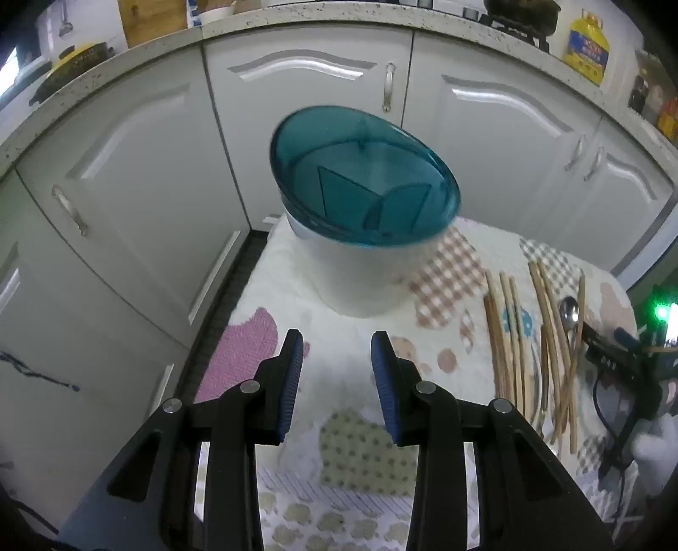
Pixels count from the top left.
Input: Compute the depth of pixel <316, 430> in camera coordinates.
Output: 17.9 cm
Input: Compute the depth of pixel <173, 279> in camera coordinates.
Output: 53.9 cm
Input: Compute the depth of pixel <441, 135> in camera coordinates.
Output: 46.1 cm
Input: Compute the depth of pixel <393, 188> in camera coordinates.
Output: 18.3 cm
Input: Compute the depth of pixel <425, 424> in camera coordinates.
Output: 6.5 cm
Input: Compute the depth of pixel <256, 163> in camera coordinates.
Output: 64.8 cm
